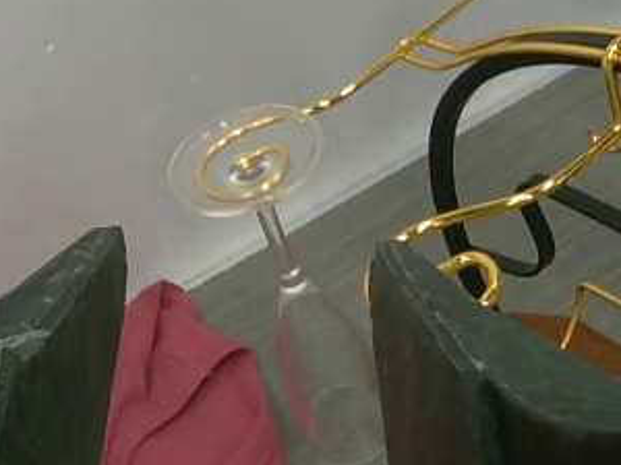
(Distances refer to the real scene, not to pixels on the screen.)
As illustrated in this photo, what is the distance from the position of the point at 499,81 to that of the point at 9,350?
2.370ft

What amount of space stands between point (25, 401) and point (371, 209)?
604 mm

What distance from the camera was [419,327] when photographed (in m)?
0.106

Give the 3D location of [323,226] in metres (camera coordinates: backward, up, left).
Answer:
(-0.686, 0.006, -0.010)

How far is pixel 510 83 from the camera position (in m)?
0.757

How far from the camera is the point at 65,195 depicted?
60.1 cm

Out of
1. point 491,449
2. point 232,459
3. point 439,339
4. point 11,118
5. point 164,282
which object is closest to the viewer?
point 491,449

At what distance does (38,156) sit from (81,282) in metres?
0.492

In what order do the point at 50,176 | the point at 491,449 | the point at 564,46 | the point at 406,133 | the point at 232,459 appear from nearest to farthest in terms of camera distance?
the point at 491,449, the point at 564,46, the point at 232,459, the point at 50,176, the point at 406,133

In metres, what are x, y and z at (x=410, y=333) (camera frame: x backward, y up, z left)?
(-0.112, -0.013, -0.013)

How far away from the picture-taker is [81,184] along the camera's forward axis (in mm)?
602

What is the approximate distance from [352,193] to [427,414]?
605 mm

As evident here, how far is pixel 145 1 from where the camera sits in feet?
1.808

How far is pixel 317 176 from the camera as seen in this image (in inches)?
27.98

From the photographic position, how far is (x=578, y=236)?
609mm

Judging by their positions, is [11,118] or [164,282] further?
[164,282]

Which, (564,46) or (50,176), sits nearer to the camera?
(564,46)

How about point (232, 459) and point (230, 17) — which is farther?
point (230, 17)

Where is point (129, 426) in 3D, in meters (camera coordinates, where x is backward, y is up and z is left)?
(-0.550, -0.129, 0.122)

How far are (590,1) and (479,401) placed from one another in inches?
29.71

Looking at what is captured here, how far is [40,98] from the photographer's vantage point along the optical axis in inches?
21.70

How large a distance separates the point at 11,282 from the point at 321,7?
321 millimetres

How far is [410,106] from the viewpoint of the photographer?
0.719 m
